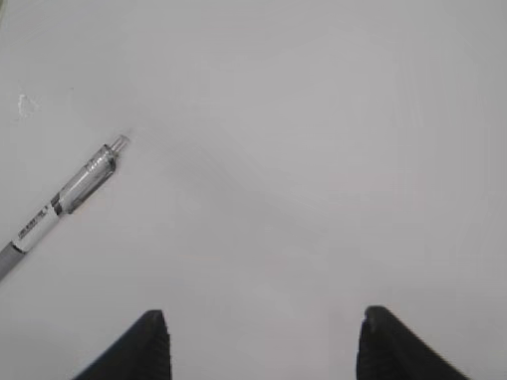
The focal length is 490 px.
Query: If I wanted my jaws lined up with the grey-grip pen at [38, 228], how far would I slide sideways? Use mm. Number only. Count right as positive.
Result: -136
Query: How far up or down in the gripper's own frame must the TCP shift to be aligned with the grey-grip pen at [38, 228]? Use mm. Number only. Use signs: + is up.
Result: -59
